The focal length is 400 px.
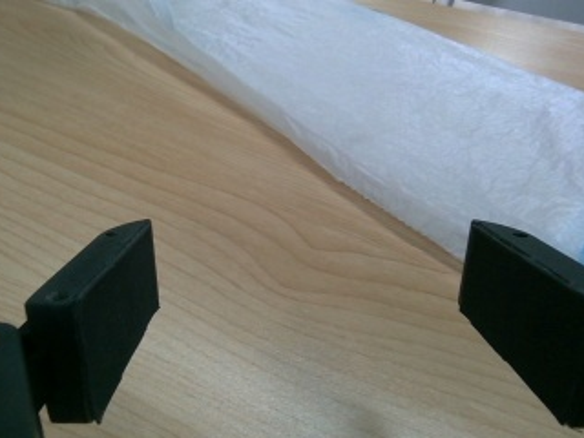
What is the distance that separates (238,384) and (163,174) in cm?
11.6

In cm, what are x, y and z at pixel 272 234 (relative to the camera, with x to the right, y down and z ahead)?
(-0.9, 0.7, 18.2)

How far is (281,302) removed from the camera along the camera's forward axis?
15.8cm

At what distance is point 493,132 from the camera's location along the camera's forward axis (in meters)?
0.26

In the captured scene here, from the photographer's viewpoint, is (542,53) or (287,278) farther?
(542,53)

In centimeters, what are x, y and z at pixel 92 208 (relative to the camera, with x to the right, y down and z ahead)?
(-9.4, -0.5, 18.2)

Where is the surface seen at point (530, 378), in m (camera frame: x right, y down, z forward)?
(0.047, 0.032, 0.080)

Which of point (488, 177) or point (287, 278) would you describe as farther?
point (488, 177)

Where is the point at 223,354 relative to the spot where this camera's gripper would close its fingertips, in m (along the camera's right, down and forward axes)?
(-0.028, 0.042, 0.028)

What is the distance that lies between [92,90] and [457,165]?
0.762ft

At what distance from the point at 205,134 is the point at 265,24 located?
0.17 m

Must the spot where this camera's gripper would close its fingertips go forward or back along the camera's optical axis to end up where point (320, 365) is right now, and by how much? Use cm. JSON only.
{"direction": "forward", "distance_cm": 2.9}

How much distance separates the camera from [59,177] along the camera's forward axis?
19.5 centimetres

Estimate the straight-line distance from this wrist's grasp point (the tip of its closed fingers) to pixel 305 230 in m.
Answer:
0.07

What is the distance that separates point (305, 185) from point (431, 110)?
0.12m

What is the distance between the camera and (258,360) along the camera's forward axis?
141 mm

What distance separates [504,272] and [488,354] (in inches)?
3.19

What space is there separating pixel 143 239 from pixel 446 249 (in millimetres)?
142

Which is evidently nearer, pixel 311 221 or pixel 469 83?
pixel 311 221

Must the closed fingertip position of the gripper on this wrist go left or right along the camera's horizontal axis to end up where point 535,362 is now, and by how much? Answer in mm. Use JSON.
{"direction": "right", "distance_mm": 44}

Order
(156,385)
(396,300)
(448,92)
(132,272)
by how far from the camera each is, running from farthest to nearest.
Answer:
1. (448,92)
2. (396,300)
3. (156,385)
4. (132,272)

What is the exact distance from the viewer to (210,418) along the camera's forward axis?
0.414 feet

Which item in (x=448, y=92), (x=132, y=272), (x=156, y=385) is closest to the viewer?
(x=132, y=272)

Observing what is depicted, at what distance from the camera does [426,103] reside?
10.80 inches

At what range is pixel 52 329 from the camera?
62mm

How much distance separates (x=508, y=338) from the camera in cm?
8.6

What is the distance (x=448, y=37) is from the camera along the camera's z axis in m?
0.36
